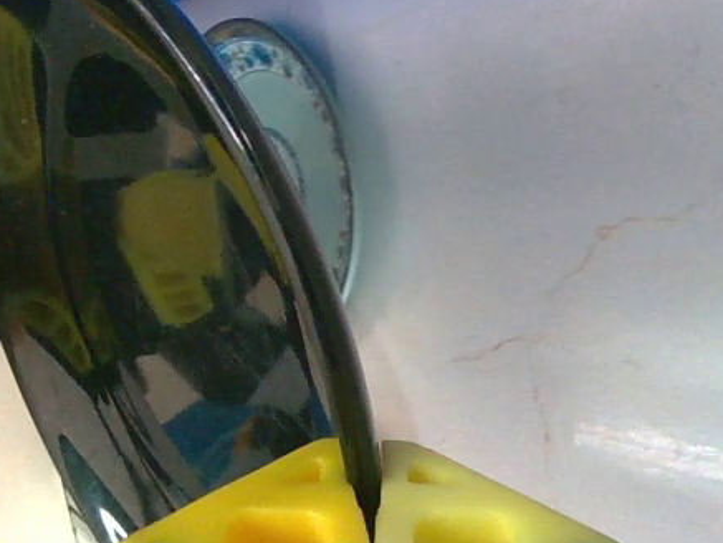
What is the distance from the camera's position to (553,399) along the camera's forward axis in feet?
0.711

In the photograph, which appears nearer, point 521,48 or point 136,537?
point 136,537

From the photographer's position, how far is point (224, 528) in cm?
6.9

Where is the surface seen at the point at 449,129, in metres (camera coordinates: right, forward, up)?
(0.030, 0.223, 0.049)

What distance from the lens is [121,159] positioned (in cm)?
13.9

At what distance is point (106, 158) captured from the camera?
14.2cm

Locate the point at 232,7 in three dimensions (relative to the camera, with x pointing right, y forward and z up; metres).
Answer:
(-0.062, 0.305, 0.126)

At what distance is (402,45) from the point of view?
230 mm

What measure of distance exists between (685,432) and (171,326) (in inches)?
5.66

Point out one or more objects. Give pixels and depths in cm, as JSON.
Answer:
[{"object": "glossy black plate", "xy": [119, 227], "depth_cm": 15.2}]

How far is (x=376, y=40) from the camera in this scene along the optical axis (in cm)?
23.9

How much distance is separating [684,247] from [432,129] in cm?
9.4

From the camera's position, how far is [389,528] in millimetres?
68

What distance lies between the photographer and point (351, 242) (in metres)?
0.256

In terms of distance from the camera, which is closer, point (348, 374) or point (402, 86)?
point (348, 374)

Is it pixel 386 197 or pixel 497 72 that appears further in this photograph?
pixel 386 197

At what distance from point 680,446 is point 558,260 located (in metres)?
0.063

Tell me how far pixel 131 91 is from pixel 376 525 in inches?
3.73
